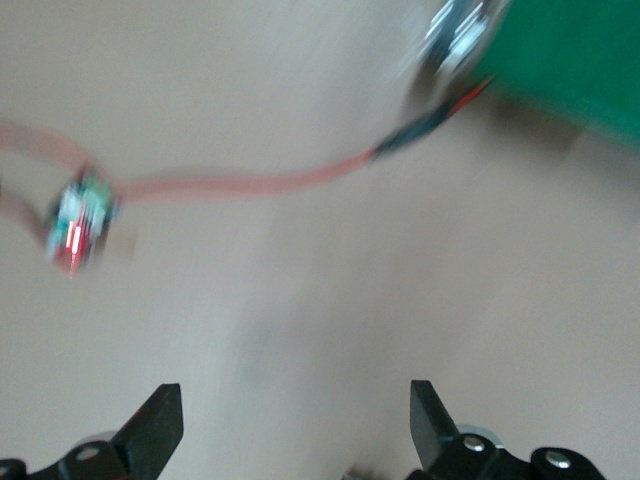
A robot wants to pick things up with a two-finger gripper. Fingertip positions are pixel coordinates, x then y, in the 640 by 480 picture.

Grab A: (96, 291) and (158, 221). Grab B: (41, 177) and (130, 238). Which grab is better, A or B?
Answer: B

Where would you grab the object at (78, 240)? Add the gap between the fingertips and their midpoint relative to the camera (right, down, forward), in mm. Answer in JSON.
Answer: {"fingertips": [[34, 186], [128, 244]], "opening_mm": 79, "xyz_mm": [-181, -21, 288]}

